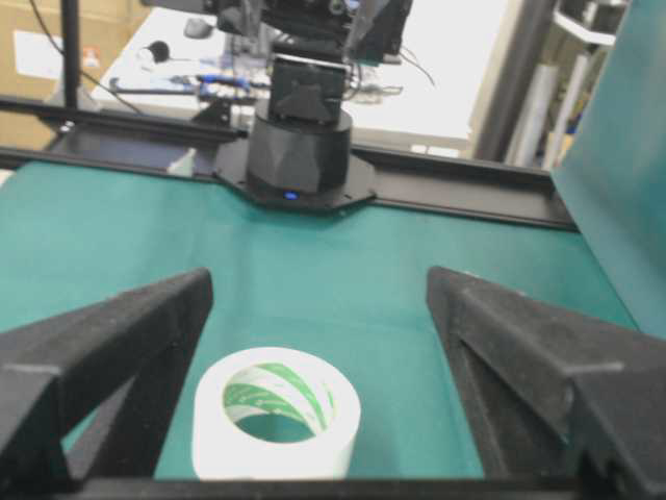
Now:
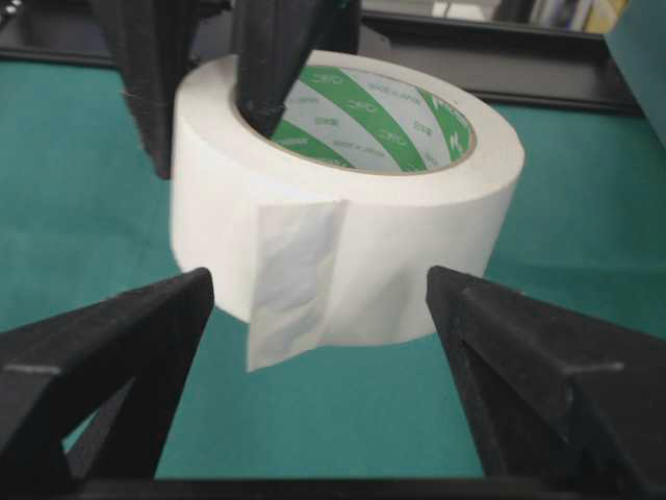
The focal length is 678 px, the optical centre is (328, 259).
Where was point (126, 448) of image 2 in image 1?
on the gripper
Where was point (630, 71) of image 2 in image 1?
[568, 198]
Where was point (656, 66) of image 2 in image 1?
[587, 192]
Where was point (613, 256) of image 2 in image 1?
hidden
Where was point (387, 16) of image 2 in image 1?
[373, 149]
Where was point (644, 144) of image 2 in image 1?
[580, 253]
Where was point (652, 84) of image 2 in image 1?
[585, 207]
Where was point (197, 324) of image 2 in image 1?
on the gripper
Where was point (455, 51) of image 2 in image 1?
[427, 178]
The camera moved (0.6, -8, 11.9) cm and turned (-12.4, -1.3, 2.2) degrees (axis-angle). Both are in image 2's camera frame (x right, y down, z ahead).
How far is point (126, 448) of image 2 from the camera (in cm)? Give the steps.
In image 1: it moves with the camera, so can't triangulate
Estimated depth ≈ 11.9 cm
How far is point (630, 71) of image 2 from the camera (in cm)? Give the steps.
In image 1: (568, 198)
Lens distortion: small
Without the rotation = (568, 198) rotated by (12.4, 1.3, -2.2) degrees = (592, 33)
Disparity in x = 592 - 630 = -38 px
Pixels from centre = 592 - 328 = 264 px
Depth = (focal length · move right - pixels from centre · move ahead) / disparity = (678 · 0.6 - 264 · 11.9) / (-38) = (406.8 - 3141.6) / (-38) = -2734.8 / (-38) = 72.0 cm
